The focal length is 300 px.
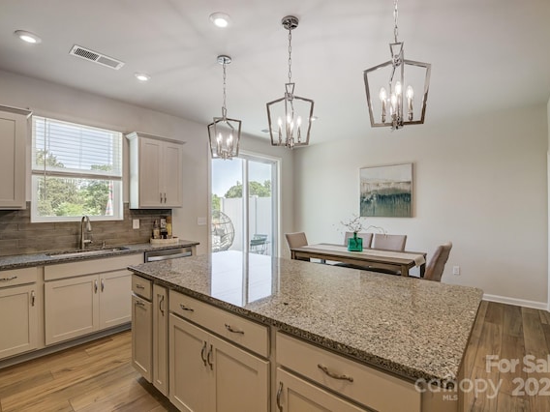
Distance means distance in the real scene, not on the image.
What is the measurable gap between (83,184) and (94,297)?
136 cm

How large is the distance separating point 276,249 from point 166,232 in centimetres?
270

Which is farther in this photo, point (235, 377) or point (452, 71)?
point (452, 71)

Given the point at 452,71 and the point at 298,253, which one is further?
the point at 298,253

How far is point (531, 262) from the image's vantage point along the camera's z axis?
4004 mm

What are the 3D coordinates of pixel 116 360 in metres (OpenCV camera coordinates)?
(-1.44, 1.41, 2.71)

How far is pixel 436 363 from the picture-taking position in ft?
2.98

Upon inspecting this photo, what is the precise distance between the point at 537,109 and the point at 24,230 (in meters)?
6.32

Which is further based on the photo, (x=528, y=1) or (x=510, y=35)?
(x=510, y=35)

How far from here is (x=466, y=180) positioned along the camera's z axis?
447 centimetres

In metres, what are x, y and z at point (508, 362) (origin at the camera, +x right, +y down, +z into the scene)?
(2.08, 1.39, 2.63)

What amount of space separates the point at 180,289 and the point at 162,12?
6.18 feet

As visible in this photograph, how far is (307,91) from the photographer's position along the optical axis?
11.3ft

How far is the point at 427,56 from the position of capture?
8.69ft

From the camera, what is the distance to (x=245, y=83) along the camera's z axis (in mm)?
3230

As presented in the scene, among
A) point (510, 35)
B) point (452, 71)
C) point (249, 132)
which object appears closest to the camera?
point (510, 35)

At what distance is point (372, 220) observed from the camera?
5.44m

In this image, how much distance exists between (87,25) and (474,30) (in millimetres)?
2912

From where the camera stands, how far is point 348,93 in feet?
11.5

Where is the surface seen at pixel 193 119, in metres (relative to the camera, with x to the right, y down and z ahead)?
(-1.24, -1.31, 4.49)

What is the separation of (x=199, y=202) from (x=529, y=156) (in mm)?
4694

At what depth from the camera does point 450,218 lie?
15.1ft

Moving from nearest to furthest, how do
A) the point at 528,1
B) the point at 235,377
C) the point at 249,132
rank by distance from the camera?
the point at 235,377
the point at 528,1
the point at 249,132
